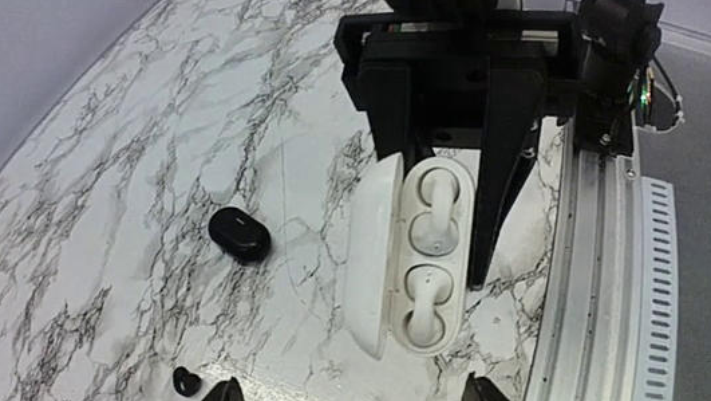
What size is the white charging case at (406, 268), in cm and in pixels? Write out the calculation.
Physical size: about 6.1 cm
Opposite edges: (400, 344), (416, 165)
Size in the image = sqrt((416 - 400)^2 + (344 - 165)^2) = 180 px
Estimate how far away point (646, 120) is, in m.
0.443
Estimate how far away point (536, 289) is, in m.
0.344
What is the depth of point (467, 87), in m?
0.173
